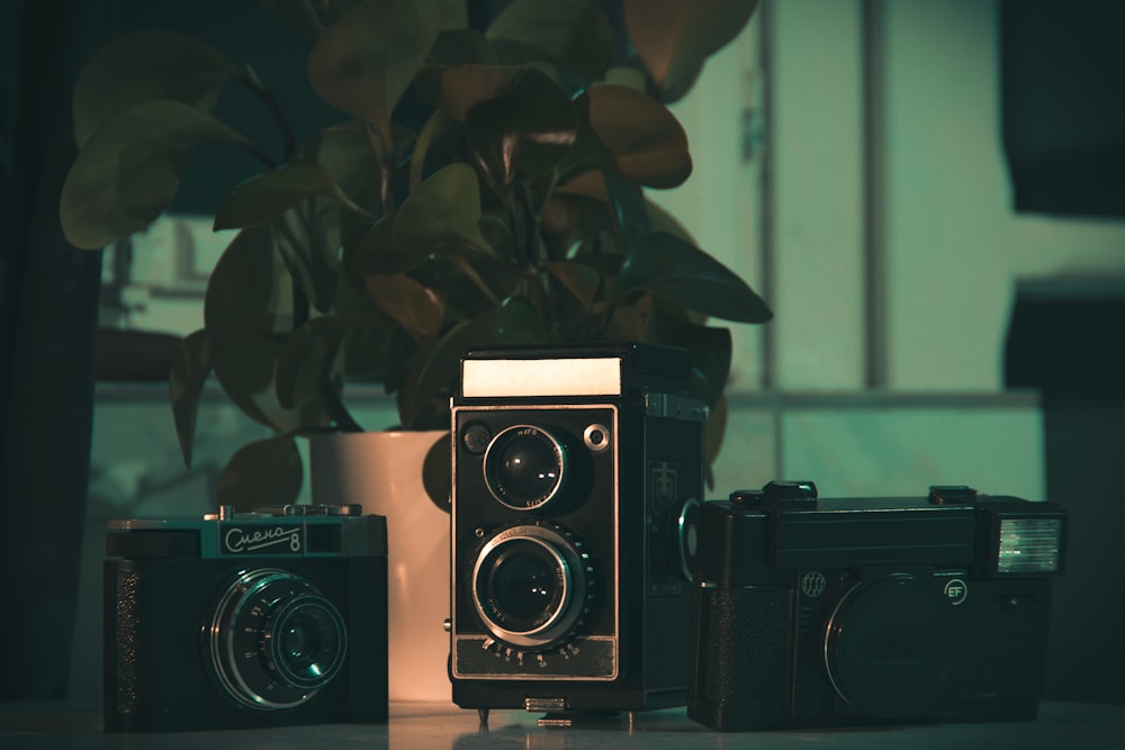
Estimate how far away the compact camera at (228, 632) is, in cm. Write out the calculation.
Endpoints: (104, 618), (388, 618)
Real span ~ 9.7 cm
Span in the image = 388 - 104 = 284 px
Focal length ~ 2560 px
Distance = focal length * real span / span in the image = 2560 * 9.7 / 284 = 87.4 cm
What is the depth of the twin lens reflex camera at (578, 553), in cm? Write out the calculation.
Endpoints: (578, 348), (578, 714)
Real span ~ 12.4 cm
Span in the image = 714 - 348 = 366 px
Distance = focal length * real span / span in the image = 2560 * 12.4 / 366 = 86.7 cm
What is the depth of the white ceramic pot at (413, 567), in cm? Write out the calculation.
Endpoints: (389, 432), (391, 700)
Real span ~ 10.0 cm
Span in the image = sqrt((391 - 389)**2 + (700 - 432)**2) = 268 px
Distance = focal length * real span / span in the image = 2560 * 10.0 / 268 = 95.5 cm
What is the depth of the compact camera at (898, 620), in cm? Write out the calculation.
Endpoints: (696, 606), (1051, 606)
Real span ~ 12.0 cm
Span in the image = 1051 - 696 = 355 px
Distance = focal length * real span / span in the image = 2560 * 12.0 / 355 = 86.5 cm
